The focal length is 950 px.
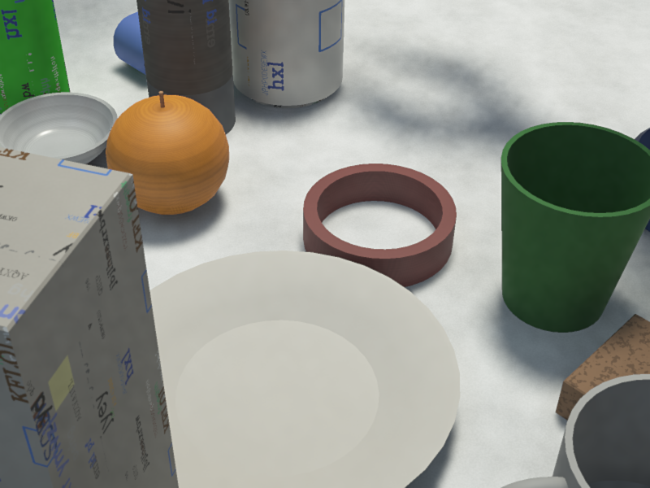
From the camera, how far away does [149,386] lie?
33.9 centimetres

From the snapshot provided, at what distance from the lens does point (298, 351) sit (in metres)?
0.513

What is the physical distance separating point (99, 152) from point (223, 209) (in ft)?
0.310

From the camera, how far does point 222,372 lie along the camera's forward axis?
19.75 inches

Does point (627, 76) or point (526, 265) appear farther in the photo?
point (627, 76)

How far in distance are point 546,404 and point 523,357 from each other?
34 millimetres

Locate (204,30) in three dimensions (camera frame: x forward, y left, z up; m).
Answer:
(0.616, 0.078, 0.138)

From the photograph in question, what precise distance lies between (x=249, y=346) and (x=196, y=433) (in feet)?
0.208

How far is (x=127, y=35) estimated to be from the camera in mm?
719

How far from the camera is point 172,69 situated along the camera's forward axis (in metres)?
0.630

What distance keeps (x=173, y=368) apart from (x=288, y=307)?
2.93 inches

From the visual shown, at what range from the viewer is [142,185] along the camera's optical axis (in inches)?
22.36

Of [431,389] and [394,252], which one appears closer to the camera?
[431,389]

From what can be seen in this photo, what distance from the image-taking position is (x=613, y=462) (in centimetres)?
44.3

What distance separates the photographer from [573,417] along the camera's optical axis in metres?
0.390

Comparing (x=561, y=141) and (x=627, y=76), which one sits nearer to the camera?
(x=561, y=141)

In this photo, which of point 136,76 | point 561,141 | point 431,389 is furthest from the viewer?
point 136,76

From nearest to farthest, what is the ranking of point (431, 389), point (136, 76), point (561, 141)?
point (431, 389), point (561, 141), point (136, 76)

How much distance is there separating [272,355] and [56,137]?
0.848 ft

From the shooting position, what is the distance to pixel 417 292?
556 mm

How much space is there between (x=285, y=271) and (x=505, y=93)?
0.273 meters

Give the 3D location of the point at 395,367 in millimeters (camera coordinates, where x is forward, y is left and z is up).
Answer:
(500, -37, -64)

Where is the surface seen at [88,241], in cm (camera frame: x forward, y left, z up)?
(27.0, 6.7, 0.1)
